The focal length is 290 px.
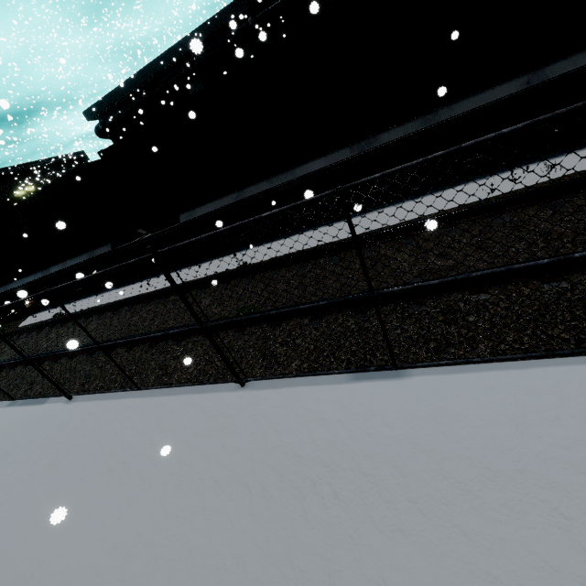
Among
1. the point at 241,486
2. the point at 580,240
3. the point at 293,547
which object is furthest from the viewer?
the point at 580,240

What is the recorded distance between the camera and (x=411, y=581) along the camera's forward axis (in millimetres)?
2062

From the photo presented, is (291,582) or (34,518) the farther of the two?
(34,518)

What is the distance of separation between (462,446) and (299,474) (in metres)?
1.56

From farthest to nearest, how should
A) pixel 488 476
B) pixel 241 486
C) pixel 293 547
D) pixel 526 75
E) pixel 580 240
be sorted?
pixel 526 75
pixel 580 240
pixel 241 486
pixel 293 547
pixel 488 476

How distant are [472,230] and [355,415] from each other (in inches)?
150

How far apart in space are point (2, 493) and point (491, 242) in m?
8.44

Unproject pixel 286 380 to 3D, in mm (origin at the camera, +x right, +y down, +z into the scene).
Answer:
(-91, 1156, 3875)

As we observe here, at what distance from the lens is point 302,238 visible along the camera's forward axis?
26.0 feet

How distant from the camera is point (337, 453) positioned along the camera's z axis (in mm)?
2834

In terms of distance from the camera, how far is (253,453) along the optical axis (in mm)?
3451

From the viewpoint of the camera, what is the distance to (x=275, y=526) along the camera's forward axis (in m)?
2.80

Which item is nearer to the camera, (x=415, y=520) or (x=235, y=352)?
(x=415, y=520)

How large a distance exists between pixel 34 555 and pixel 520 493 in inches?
207

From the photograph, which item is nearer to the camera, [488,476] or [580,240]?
[488,476]

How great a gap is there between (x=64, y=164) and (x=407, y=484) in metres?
73.8

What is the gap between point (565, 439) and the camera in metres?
2.19

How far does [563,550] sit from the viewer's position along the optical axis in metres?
1.83

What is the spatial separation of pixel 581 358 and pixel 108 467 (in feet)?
19.3

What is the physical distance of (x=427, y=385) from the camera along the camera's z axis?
9.85 feet

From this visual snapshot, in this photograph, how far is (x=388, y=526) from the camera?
7.53 ft

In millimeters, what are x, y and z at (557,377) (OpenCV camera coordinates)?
(2323, 745, 2576)

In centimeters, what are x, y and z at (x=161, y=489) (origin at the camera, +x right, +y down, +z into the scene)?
(-163, 243, 363)
